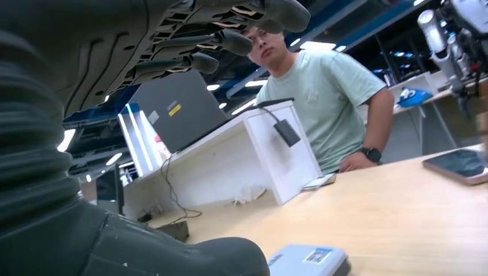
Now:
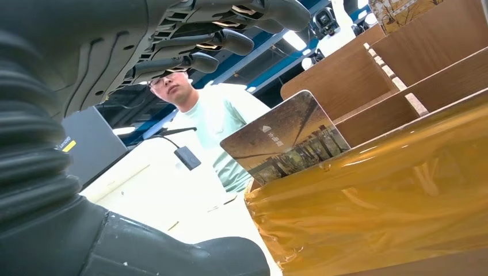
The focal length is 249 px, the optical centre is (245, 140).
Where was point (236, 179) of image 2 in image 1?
[327, 153]
